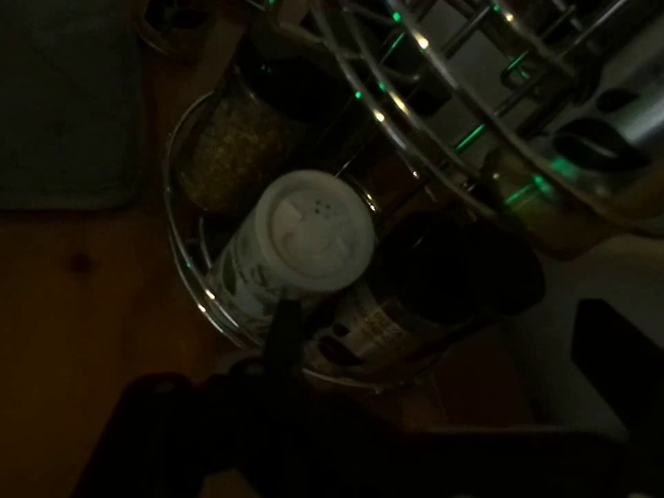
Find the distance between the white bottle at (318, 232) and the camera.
17.5 cm

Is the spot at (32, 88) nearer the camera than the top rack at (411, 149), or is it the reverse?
the top rack at (411, 149)

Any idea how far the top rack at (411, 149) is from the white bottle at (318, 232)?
4.9 cm

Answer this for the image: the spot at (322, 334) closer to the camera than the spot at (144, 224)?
yes

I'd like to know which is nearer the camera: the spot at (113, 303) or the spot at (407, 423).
the spot at (113, 303)

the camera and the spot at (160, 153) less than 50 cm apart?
yes

